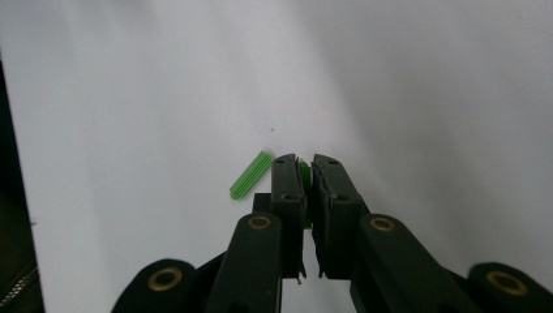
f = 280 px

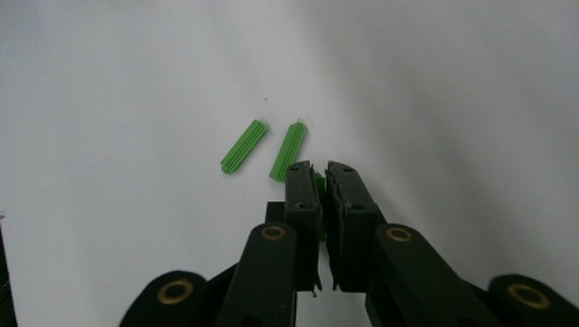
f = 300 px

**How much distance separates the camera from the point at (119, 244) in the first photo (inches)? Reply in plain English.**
Close to 5.2 inches.

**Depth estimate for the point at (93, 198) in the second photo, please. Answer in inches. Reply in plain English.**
Maybe 5.0 inches.

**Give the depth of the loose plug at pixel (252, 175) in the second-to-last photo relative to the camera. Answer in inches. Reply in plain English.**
It's about 5.0 inches away.

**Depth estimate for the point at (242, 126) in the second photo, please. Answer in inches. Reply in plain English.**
Roughly 5.0 inches from the viewpoint.

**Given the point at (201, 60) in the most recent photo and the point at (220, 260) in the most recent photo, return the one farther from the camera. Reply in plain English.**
My answer is the point at (201, 60) in the most recent photo.

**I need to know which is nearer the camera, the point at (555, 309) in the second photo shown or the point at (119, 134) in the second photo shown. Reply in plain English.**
The closer one is the point at (555, 309) in the second photo shown.

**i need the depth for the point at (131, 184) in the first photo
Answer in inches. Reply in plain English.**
5.4 inches or so.

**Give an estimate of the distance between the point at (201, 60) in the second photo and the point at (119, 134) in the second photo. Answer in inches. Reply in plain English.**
About 2.0 inches apart.

